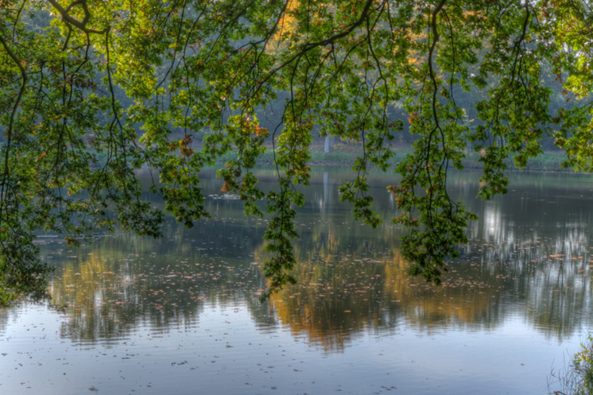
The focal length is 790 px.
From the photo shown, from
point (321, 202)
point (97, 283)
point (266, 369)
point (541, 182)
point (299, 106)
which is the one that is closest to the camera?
point (299, 106)

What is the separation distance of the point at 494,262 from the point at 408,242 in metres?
16.7

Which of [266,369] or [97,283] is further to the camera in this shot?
[97,283]

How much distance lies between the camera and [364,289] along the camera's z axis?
65.6 ft

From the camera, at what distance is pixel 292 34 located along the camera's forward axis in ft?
27.5

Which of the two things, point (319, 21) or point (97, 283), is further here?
point (97, 283)

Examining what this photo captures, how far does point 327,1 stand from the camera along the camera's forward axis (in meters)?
8.08

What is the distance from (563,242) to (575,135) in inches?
765

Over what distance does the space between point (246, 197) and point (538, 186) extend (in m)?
42.5

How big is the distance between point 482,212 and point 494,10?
28415mm

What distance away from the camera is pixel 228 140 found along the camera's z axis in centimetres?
767

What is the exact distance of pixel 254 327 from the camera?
16779mm

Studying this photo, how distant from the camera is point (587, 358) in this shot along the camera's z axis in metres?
11.9

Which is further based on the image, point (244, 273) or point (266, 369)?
point (244, 273)

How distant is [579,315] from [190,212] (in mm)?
12558

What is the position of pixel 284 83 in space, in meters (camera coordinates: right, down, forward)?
(-0.11, -1.15, 8.08)

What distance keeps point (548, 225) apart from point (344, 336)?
17468mm

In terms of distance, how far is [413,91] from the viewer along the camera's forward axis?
27.8 ft

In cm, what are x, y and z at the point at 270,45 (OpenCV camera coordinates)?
(-91, -543, 2884)

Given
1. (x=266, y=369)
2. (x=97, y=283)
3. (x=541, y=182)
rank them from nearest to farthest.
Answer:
1. (x=266, y=369)
2. (x=97, y=283)
3. (x=541, y=182)

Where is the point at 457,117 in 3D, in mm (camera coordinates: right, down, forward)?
(1685, -832, 8307)

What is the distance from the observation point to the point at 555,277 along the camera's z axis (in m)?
21.6

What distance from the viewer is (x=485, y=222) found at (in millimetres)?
32259
